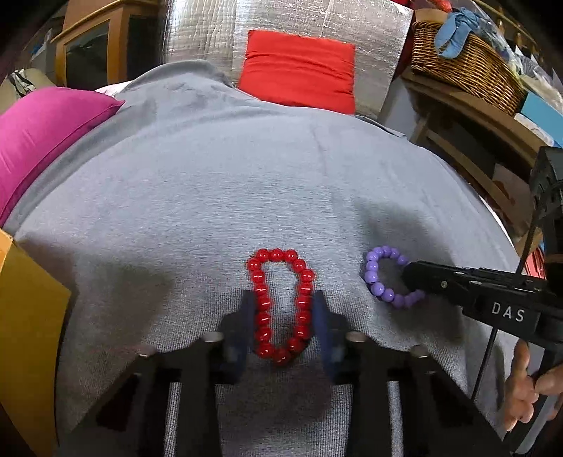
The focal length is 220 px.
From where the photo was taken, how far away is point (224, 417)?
78mm

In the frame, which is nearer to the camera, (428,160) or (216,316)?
(216,316)

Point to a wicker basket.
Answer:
(465, 63)

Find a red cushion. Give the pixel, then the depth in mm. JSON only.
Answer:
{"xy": [299, 70], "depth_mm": 550}

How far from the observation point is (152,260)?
13.3cm

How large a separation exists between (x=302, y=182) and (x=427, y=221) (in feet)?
0.51

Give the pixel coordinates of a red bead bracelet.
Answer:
(279, 304)

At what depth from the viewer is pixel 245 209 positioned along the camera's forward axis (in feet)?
0.57

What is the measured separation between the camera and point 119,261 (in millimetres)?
126

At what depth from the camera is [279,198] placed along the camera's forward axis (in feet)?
0.62

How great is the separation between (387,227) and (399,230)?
14mm

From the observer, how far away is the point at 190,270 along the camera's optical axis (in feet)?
0.44

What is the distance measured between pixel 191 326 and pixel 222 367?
52 millimetres

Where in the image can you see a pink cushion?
[42, 137]

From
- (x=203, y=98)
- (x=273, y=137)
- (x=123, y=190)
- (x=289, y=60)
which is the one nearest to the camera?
(x=123, y=190)

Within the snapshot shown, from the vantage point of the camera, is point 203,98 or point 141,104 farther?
point 203,98

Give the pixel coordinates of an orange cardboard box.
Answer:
(25, 316)

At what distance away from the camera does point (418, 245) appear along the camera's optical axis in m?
0.18

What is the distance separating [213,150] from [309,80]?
0.55 meters

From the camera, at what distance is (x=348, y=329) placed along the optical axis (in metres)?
0.08

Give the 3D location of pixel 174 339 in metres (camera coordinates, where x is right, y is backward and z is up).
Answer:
(-0.060, -0.102, -0.055)

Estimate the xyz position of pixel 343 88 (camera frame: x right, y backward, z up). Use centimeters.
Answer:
(21.3, -58.1, 52.1)

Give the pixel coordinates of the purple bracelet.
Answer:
(385, 278)
